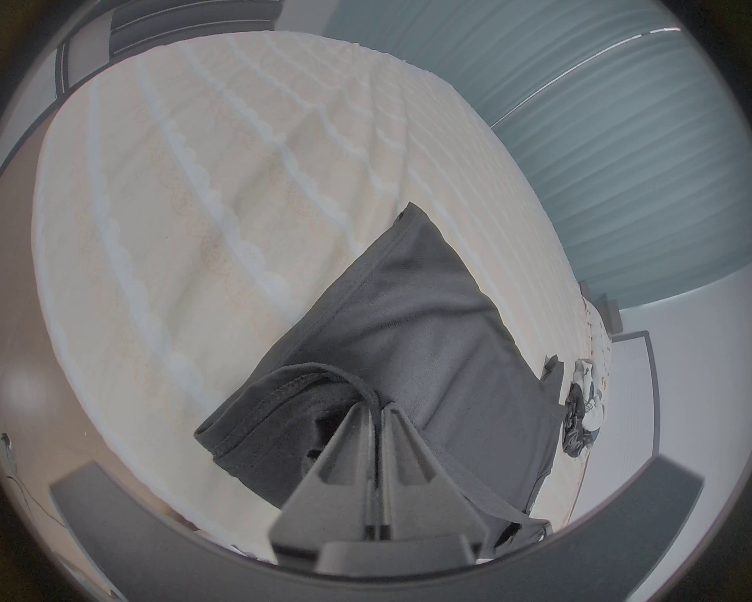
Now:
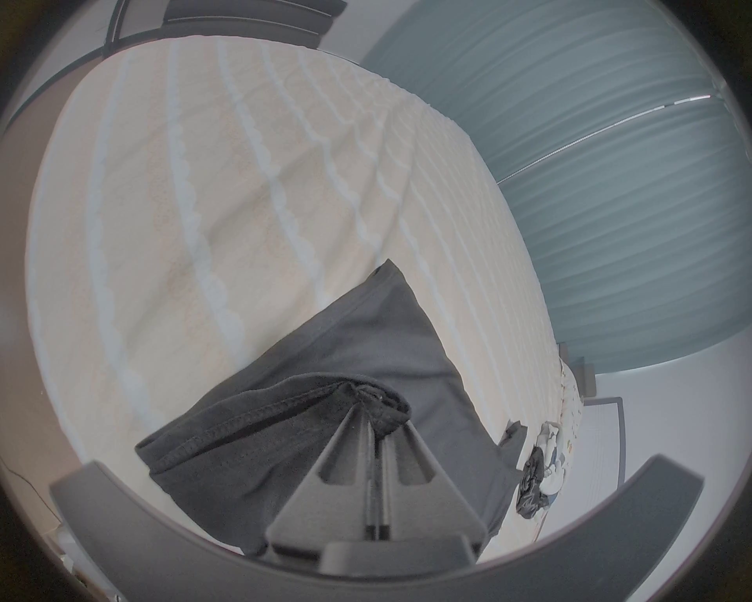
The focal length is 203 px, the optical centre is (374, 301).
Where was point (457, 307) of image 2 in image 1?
[480, 246]
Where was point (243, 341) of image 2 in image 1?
[290, 299]
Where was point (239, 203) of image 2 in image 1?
[255, 173]
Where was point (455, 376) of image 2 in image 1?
[492, 310]
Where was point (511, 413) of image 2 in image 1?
[547, 348]
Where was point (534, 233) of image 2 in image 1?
[536, 173]
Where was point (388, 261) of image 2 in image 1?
[410, 204]
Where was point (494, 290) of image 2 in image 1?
[510, 229]
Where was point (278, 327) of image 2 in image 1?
[321, 280]
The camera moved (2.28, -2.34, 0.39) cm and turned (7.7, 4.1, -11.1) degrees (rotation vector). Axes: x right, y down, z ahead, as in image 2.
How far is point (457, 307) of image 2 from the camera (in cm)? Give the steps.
Match in image 1: (480, 246)
Lens distortion: too large to triangulate
Depth by eye ~ 29.4 cm
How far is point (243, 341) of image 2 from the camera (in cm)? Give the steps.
Match in image 1: (290, 299)
Lens distortion: too large to triangulate
Depth by eye ~ 12.1 cm
